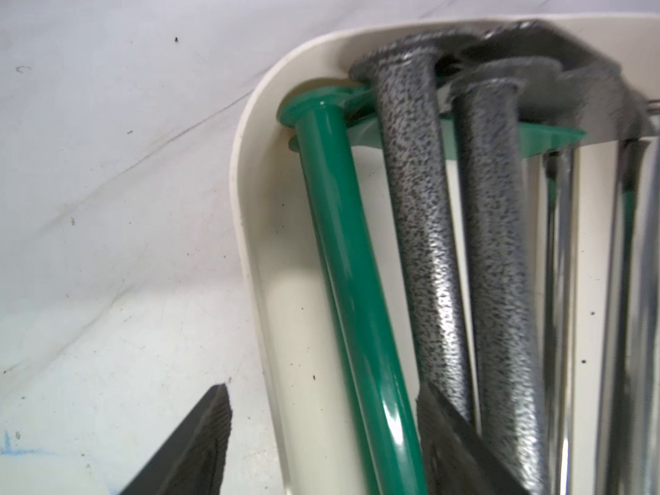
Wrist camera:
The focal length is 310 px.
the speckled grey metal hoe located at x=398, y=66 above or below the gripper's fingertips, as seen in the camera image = above
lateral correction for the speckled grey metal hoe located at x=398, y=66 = right
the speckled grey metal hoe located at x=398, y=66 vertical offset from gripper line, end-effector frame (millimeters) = up: 86
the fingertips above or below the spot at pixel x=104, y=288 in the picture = below
